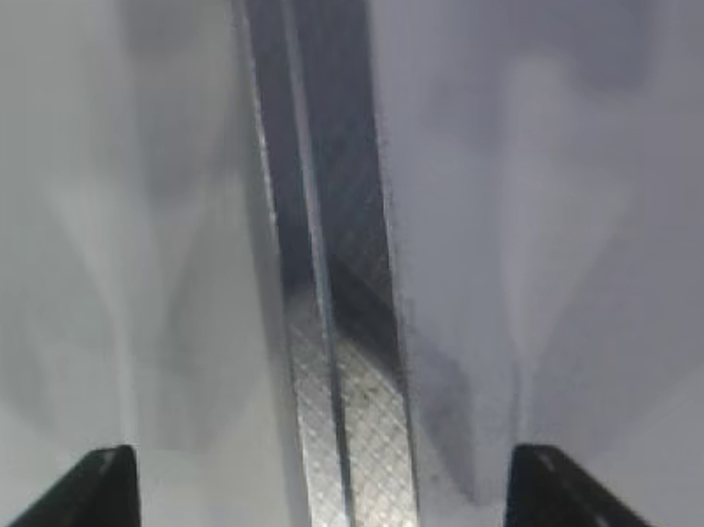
What distance is the spot at (x=382, y=198) from the camera at (mm)? No need to be exact.
Approximately 123mm

Determine whether the spot at (x=118, y=181) is positioned at a distance of less than 74mm from the camera.
No

What is the depth value of the spot at (x=566, y=93) (mm)? No need to be exact.
Approximately 125mm

